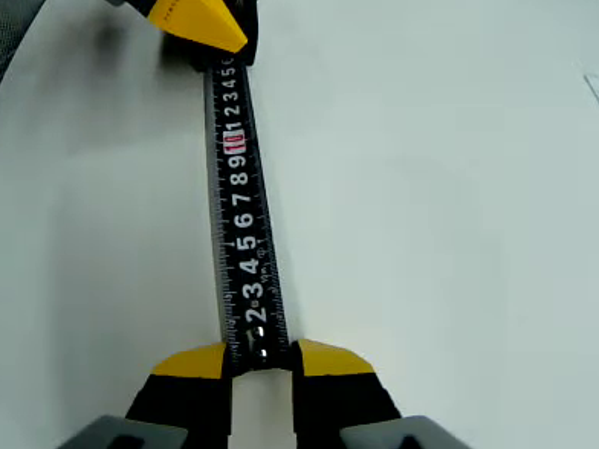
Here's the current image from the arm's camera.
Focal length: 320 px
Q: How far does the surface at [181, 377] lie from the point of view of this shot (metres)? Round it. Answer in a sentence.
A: It's about 0.08 m away.
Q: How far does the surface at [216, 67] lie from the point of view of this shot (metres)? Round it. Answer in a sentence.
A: It's about 0.16 m away.
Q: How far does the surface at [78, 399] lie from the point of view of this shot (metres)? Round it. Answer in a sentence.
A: It's about 0.11 m away.
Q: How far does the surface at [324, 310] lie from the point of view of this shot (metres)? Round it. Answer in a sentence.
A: It's about 0.13 m away.
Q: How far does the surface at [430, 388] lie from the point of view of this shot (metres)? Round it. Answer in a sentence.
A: It's about 0.13 m away.
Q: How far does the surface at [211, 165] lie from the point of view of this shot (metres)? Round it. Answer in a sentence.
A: It's about 0.14 m away.
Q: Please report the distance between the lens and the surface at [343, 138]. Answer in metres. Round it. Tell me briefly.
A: About 0.16 m.
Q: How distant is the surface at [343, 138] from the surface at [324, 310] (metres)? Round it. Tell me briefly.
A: Roughly 0.09 m in a straight line.
